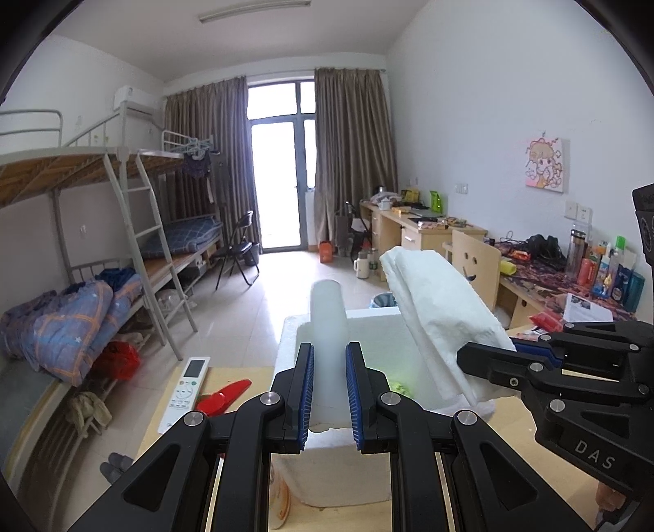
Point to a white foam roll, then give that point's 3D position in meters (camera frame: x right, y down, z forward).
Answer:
(327, 311), at (-0.001, 0.015, 0.145)

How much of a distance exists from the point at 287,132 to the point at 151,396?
3.428 meters

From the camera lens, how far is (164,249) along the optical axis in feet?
5.041

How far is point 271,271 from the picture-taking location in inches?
116.25

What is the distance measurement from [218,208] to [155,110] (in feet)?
6.127

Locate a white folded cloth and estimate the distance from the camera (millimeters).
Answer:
(437, 307), 132 millimeters

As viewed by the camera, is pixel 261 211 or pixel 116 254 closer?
pixel 116 254

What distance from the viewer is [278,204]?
3426 millimetres

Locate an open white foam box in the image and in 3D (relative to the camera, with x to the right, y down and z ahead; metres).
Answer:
[288, 340], at (-0.040, 0.055, 0.247)

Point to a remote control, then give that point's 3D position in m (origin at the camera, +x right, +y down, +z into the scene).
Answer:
(189,386), at (-0.233, 0.169, 0.350)

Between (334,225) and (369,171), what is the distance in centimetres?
91.4

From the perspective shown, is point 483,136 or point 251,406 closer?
point 251,406

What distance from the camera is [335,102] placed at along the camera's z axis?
2.757 meters

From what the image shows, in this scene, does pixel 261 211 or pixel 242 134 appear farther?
pixel 261 211

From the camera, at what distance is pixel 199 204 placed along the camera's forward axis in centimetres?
311.2

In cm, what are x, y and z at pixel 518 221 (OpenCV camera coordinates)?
(115.0, -38.4, 117.3)

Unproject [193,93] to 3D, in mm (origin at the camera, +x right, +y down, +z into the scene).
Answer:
(-1959, -2764, 2448)

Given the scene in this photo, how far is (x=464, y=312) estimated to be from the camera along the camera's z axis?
123 mm

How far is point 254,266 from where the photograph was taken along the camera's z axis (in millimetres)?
3097

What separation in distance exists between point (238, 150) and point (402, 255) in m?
3.521

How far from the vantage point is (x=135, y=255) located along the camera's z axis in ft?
3.941
